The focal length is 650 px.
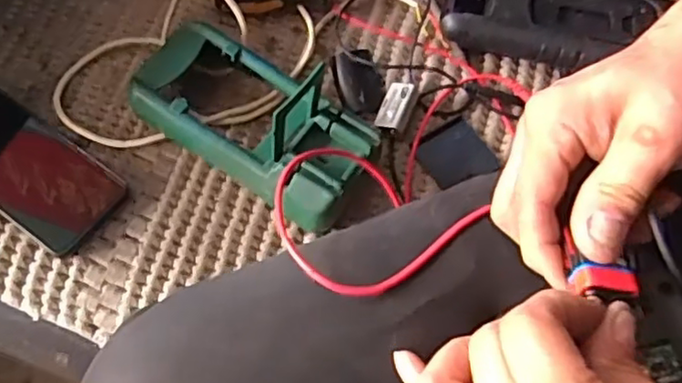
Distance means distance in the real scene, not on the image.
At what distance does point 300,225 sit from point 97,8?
0.976ft

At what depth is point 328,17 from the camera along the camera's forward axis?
0.613m

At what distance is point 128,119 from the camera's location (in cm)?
55.1

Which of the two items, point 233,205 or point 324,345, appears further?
point 233,205

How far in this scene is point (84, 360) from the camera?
0.516 meters

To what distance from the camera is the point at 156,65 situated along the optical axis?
0.518 meters

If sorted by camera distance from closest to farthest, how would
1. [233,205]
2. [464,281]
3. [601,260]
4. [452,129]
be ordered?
[601,260], [464,281], [233,205], [452,129]

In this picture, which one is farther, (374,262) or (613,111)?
(374,262)

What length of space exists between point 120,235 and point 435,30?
345 millimetres

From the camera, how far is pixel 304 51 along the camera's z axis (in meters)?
0.575

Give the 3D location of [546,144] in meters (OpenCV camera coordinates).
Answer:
(0.094, -0.022, 0.306)

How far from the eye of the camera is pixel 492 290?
33.7cm

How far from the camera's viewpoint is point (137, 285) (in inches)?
19.34

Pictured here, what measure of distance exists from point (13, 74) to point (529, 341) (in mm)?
512

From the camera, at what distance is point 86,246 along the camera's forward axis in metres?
0.501

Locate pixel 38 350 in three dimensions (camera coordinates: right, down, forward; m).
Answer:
(-0.253, 0.133, 0.526)

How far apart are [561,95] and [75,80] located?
431mm

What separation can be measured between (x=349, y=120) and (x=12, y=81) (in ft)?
1.012

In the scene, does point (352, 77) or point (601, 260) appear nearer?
point (601, 260)

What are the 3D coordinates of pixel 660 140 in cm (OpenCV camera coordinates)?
(13.5, -2.2, 28.6)

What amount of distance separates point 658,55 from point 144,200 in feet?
1.253

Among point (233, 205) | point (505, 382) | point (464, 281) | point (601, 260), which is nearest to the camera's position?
point (505, 382)

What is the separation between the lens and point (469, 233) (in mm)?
350
